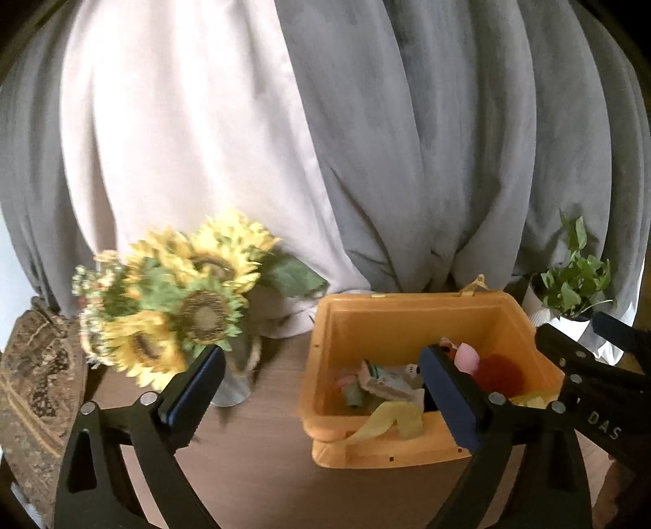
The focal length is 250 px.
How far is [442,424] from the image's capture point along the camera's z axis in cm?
16.7

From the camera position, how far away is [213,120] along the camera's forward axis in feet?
0.859

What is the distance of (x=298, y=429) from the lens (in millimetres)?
304

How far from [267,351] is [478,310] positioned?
36.4cm

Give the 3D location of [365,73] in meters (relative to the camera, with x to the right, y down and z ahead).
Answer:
(0.051, -0.239, 0.220)

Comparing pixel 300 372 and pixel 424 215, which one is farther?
pixel 300 372

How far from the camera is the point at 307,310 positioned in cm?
46.6

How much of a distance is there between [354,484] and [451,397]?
258 mm

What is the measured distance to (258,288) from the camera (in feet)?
1.297

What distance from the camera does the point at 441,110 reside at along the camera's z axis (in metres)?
0.239

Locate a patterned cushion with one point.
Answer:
(37, 383)

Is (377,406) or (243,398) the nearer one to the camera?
(377,406)

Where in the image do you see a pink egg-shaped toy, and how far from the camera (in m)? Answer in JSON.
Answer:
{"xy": [465, 356], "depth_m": 0.272}

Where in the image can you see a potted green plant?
(573,285)

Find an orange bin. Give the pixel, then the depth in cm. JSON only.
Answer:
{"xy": [406, 320], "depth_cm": 32.6}

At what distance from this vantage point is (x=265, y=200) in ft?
1.049

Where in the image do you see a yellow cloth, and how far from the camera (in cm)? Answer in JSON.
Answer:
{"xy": [393, 418], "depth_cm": 17.0}

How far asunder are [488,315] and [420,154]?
0.821 ft

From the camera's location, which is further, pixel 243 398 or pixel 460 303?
pixel 243 398

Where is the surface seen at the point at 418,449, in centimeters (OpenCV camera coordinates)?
(11.7, 21.1, 23.5)

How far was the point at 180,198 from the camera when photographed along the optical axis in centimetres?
31.0

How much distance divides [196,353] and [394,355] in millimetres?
281

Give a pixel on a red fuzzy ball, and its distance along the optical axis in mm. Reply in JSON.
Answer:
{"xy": [499, 373], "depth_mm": 235}
